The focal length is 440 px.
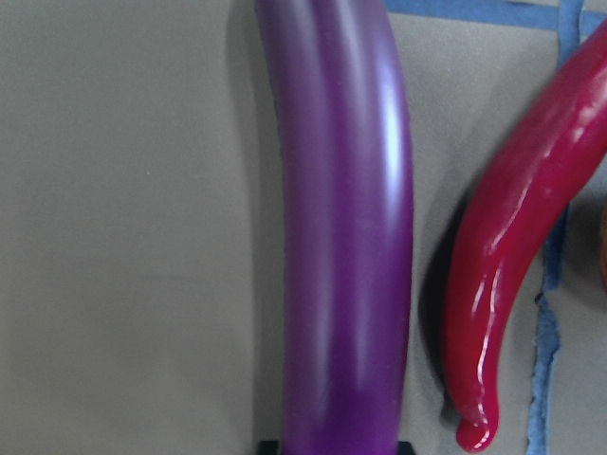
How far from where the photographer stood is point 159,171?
165 mm

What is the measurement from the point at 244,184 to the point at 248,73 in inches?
1.67

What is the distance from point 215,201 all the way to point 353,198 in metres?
0.059

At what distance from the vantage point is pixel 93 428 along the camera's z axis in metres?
0.160

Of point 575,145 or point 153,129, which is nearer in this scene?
point 575,145

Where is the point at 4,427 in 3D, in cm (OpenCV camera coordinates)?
(-10.9, 7.2, 15.9)

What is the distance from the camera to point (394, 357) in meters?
0.132

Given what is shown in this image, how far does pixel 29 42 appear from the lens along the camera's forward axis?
16.6cm

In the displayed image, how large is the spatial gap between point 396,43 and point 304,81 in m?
0.057

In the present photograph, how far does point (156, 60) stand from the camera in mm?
167

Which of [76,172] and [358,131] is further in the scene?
[76,172]

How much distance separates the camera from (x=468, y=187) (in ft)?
0.547

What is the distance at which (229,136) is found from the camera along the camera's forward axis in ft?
0.545

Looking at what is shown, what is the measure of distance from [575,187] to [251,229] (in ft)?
0.363

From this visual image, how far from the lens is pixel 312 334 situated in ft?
0.436

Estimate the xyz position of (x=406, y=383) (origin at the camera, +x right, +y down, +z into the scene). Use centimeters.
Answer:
(3.8, 5.6, 16.2)

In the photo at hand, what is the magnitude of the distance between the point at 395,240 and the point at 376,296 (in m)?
0.017

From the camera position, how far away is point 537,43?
0.558 feet

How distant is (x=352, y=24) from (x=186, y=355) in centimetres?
12.6

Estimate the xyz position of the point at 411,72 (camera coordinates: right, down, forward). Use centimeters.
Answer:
(4.1, -6.0, 16.9)

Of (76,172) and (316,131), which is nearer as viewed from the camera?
(316,131)
